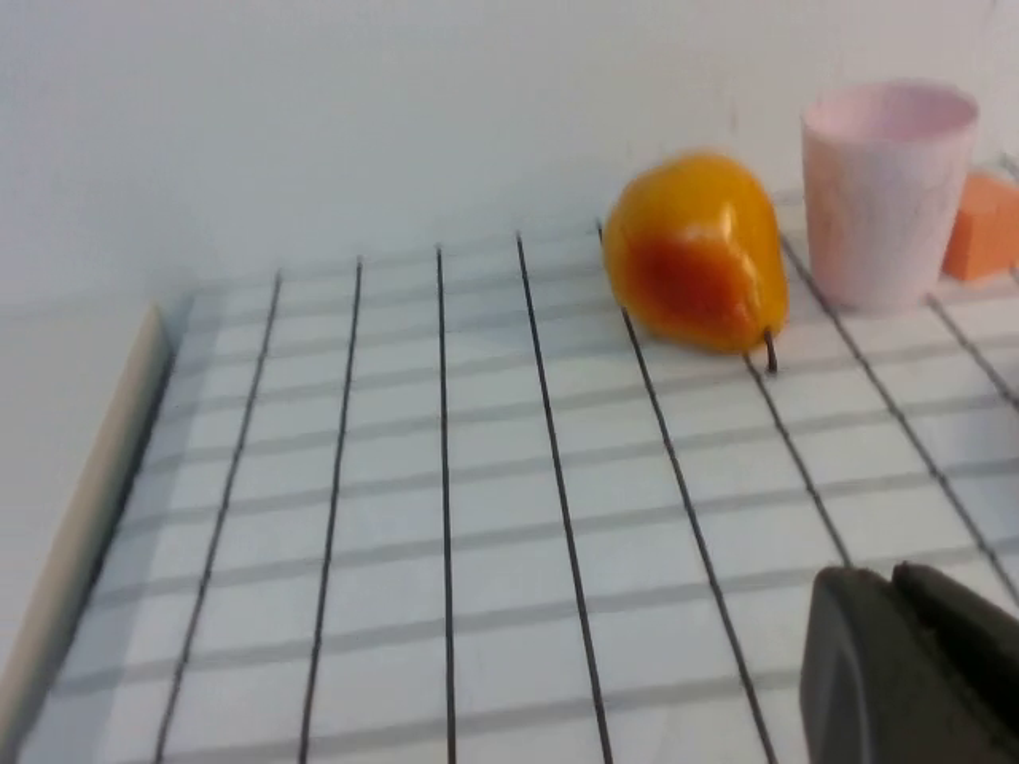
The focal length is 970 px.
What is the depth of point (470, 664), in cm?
35.0
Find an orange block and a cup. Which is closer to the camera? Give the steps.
Orange block: pixel (984, 234), depth ≈ 49.0 cm
Cup: pixel (886, 144), depth ≈ 42.8 cm
Depths: 42.8 < 49.0
Answer: cup
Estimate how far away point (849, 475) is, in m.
0.40
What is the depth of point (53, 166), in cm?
56.6
